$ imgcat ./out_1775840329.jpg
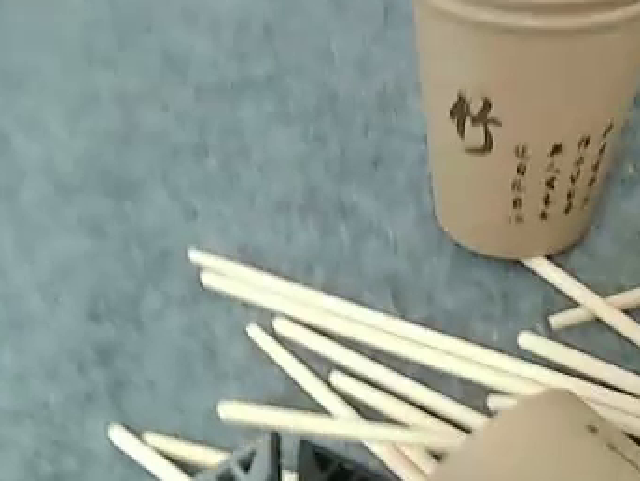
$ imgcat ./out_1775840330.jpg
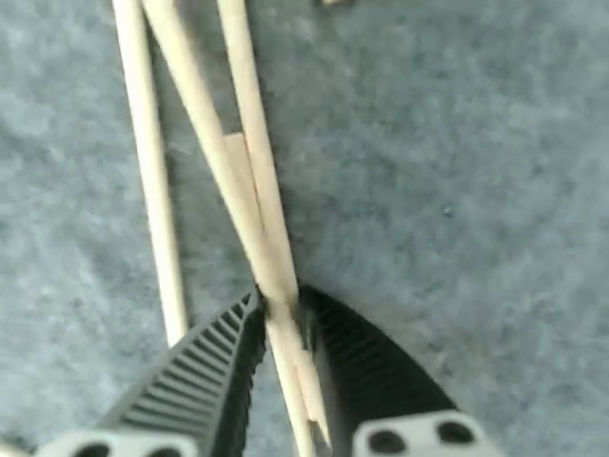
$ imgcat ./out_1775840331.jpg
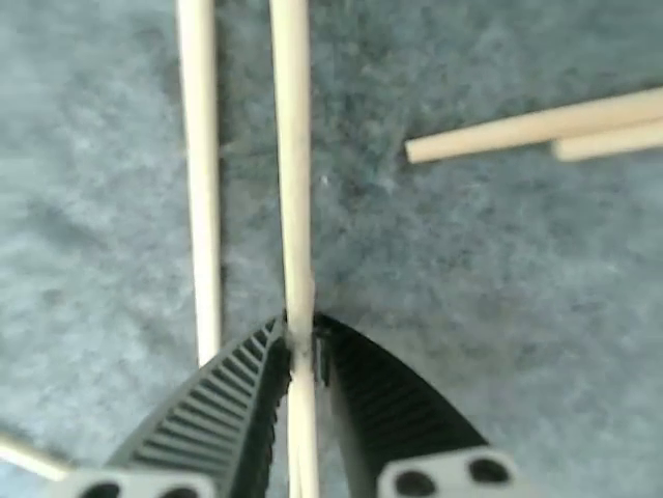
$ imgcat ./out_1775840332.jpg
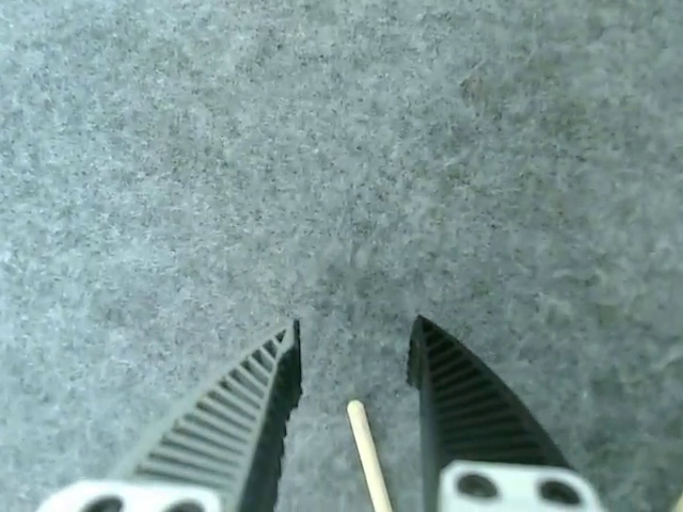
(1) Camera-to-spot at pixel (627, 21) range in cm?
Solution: About 16.8 centimeters.
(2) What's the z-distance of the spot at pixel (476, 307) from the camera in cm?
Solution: About 16.2 centimeters.
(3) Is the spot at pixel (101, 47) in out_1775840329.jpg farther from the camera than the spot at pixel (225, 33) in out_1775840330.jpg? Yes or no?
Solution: Yes.
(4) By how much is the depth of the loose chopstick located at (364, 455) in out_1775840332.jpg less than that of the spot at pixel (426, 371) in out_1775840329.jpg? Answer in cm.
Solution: 10.5 centimeters.
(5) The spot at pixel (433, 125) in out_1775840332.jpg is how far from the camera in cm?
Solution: About 16.4 centimeters.
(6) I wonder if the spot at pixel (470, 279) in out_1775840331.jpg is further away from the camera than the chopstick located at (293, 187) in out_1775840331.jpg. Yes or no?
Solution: Yes.
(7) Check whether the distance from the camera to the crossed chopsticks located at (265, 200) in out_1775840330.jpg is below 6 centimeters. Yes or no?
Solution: No.
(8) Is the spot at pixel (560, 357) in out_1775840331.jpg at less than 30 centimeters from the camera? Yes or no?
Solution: Yes.
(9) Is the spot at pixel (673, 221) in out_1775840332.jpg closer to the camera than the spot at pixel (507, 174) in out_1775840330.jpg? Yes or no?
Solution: No.
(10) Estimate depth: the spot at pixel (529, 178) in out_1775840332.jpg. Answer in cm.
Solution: About 16.4 centimeters.
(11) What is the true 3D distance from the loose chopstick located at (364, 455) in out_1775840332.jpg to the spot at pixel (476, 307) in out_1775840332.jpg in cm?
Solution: About 6.1 centimeters.
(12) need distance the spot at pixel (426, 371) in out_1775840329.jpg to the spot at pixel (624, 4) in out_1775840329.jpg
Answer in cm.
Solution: About 11.9 centimeters.
